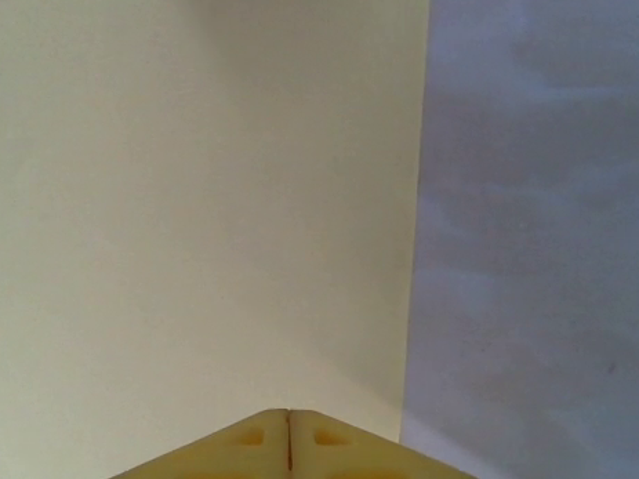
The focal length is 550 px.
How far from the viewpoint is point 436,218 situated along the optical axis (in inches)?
3.46

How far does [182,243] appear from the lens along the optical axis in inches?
4.74

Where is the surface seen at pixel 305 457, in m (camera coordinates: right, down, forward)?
(-0.002, 0.029, 0.073)

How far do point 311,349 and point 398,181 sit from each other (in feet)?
0.13

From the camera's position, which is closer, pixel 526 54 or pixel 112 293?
pixel 526 54

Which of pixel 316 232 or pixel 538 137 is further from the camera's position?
pixel 316 232

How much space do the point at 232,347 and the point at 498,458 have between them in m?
0.06

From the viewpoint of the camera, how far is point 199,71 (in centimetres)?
10.5

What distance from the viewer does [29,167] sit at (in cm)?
14.5

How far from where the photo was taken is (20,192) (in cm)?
15.1

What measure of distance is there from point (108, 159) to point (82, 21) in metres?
0.03

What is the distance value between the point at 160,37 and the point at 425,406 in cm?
8.8

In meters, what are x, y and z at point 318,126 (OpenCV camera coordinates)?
(0.000, -0.020, 0.095)

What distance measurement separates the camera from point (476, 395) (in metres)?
0.09

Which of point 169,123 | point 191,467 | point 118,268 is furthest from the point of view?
point 118,268

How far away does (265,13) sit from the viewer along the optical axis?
0.307ft

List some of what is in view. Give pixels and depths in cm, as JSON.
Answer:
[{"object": "sheet", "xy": [119, 173], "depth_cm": 12.6}]

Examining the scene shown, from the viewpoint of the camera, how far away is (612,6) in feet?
0.23
